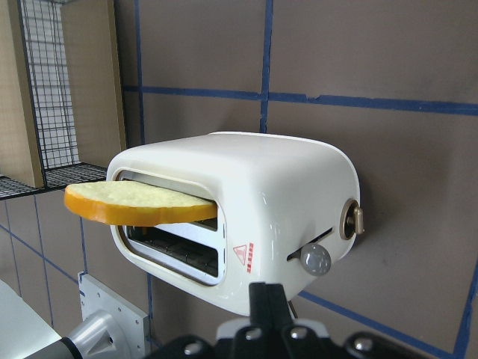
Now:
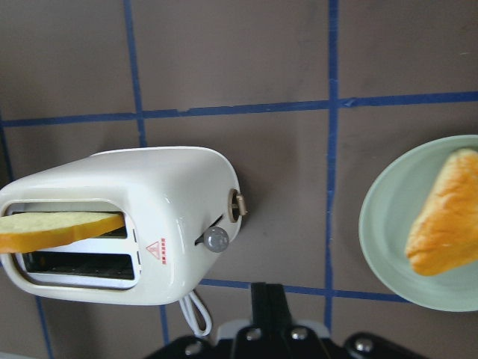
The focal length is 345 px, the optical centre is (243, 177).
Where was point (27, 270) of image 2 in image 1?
[128, 236]
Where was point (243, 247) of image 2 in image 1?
[352, 269]
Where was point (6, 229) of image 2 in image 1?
[100, 196]
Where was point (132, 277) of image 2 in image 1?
[216, 275]
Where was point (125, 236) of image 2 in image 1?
[215, 229]
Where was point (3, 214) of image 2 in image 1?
[115, 178]
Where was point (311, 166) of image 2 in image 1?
[467, 191]
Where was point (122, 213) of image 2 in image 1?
[216, 203]
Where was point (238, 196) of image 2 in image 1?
[357, 209]
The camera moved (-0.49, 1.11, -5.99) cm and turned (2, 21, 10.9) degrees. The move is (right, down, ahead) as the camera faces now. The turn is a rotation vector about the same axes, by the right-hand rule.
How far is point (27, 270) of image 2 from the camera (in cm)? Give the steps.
Match in image 1: (128, 236)
Lens distortion: small
With the camera's turn undone = (128, 236) rotated by (-2, -21, -10.9) degrees = (-22, 302)
Shift in x = -22 - 27 = -49 px
Pixels from centre = -22 - 243 = -265 px
Depth = (focal length * move right - pixels from centre * move ahead) / shift = (345 * (-0.49) - (-265) * (-5.99)) / (-49) = (-169.05 - 1587.35) / (-49) = -1756.4 / (-49) = 35.8 cm
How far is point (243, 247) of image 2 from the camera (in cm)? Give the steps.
Match in image 1: (352, 269)
Lens distortion: small
With the camera's turn undone = (352, 269) rotated by (-2, -21, -10.9) degrees = (239, 267)
Shift in y = 267 - 247 = 20 px
Pixels from centre = 267 - 177 = 90 px
Depth = (focal length * move down - pixels from centre * move ahead) / shift = (345 * 1.11 - 90 * (-5.99)) / 20 = (382.95 - (-539.1)) / 20 = 922.05 / 20 = 46.1 cm
